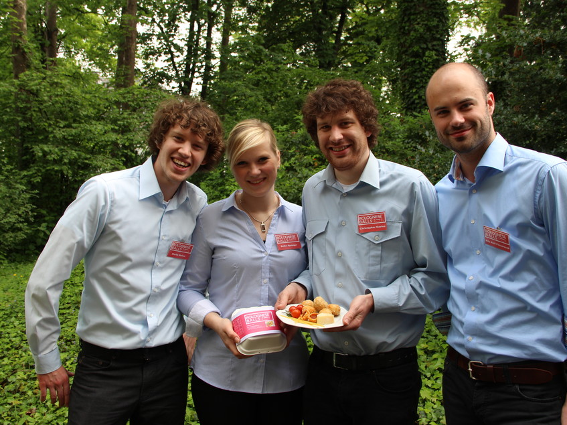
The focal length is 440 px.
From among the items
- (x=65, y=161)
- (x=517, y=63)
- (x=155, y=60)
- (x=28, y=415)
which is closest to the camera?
(x=28, y=415)

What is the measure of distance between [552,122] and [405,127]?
10.3ft

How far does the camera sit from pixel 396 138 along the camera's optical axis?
778cm

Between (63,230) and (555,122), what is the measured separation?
17.0 feet

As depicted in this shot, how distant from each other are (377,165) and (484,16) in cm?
1402

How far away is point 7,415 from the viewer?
4307mm

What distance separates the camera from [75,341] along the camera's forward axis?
6.01m

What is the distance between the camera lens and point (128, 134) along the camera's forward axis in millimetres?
12445

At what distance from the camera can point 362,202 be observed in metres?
2.34

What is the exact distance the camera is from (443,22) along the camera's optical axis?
392 inches

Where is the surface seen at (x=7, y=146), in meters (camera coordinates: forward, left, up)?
(12.04, 7.35, 1.76)

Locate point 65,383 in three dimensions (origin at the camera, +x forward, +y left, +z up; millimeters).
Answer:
(2337, 1127, -886)

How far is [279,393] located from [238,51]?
1341cm

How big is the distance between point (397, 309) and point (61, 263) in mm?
1658

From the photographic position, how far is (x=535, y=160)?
1855mm

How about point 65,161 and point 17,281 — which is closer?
point 17,281

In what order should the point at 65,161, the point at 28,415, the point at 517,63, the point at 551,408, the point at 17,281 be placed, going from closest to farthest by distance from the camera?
the point at 551,408 → the point at 28,415 → the point at 517,63 → the point at 17,281 → the point at 65,161

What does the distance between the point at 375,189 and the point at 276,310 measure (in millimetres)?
807

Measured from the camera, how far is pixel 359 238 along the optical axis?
2293mm

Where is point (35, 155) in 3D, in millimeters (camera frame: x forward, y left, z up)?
(11802, 6468, 1487)

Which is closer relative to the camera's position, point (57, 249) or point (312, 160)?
point (57, 249)

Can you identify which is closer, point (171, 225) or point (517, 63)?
point (171, 225)

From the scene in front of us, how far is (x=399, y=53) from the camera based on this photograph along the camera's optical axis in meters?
10.3
